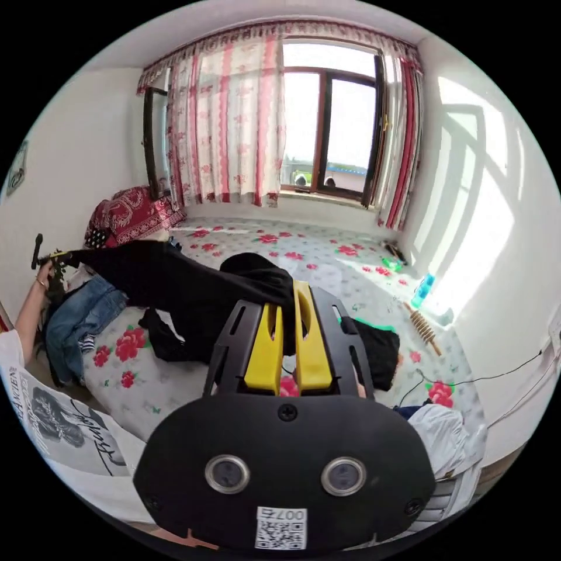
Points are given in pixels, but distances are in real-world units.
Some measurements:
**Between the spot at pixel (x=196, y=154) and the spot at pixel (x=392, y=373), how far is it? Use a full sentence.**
Measured point to point, the spot at pixel (x=392, y=373) and the spot at pixel (x=196, y=154) are 2.420 m apart.

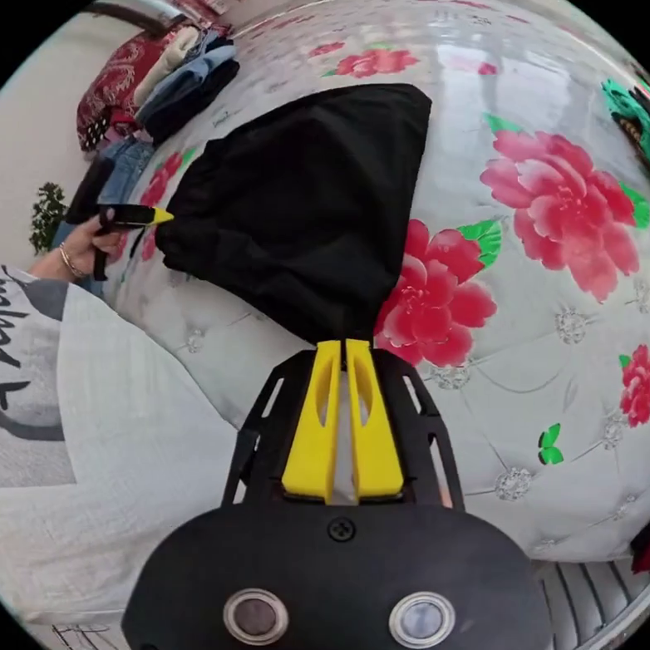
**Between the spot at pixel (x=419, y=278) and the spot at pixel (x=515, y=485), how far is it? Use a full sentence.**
Measured point to point, the spot at pixel (x=515, y=485) and the spot at pixel (x=419, y=278) are 0.199 m apart.

